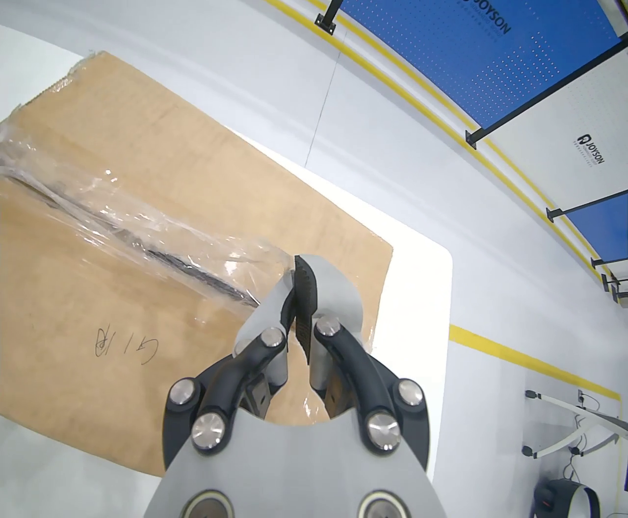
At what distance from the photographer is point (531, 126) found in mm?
1697

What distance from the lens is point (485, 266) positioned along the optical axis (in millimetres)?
1580

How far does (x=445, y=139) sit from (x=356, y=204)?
5.952ft

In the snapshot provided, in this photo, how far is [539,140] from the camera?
176.0 centimetres

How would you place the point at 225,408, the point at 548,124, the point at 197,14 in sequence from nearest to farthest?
the point at 225,408 < the point at 197,14 < the point at 548,124

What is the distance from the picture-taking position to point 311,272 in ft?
0.346

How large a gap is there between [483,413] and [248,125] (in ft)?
6.220

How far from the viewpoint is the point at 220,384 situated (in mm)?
70

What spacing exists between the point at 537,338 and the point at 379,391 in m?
2.403

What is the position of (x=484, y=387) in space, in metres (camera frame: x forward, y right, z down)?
(1.301, 0.998, 0.679)

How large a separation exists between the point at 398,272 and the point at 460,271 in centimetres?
125.1

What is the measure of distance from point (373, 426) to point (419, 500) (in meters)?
0.018

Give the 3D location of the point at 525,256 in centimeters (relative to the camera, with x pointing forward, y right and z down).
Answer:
(185.5, 178.9, -7.1)

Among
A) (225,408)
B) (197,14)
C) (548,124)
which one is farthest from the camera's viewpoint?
(548,124)

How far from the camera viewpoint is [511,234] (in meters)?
1.837

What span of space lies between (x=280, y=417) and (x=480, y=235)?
76.18 inches

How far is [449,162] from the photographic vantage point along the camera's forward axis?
169.3cm

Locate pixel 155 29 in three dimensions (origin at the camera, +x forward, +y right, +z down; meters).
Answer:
(0.981, -0.681, -1.081)

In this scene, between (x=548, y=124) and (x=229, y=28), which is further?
(x=548, y=124)

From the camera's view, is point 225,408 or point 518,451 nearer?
point 225,408

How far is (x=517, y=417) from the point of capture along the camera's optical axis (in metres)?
1.370

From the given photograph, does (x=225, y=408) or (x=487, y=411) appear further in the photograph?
(x=487, y=411)

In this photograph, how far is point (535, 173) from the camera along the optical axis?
2.047 metres
